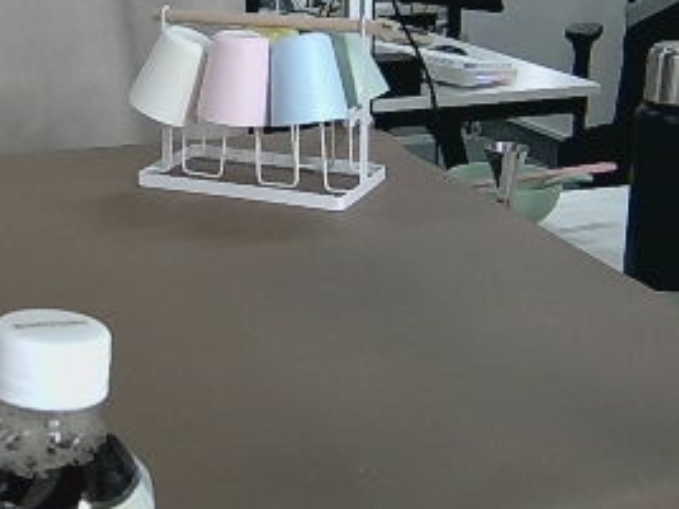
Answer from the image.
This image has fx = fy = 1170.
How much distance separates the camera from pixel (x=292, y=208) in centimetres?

~112.9 centimetres.

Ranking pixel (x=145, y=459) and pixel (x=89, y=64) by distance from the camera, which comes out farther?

Pixel (x=89, y=64).

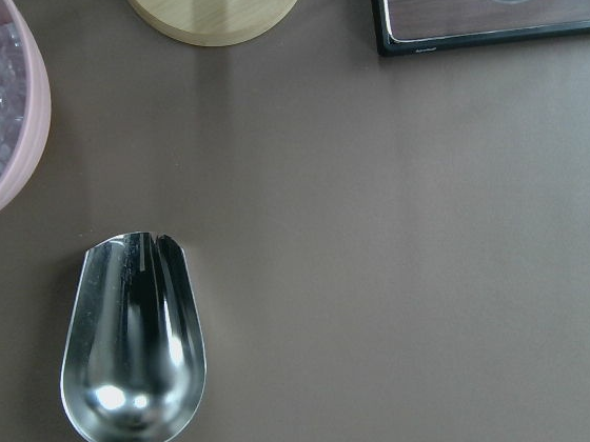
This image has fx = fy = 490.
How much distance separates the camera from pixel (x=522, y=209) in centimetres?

~37.5 centimetres.

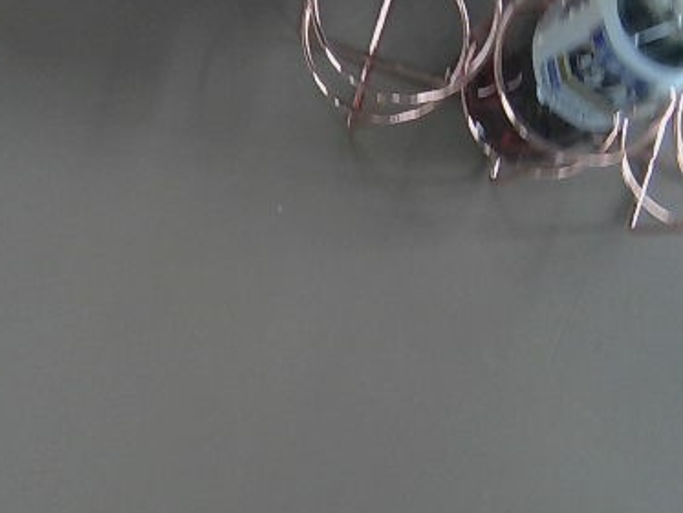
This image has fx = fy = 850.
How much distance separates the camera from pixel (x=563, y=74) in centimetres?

~38.1 centimetres.

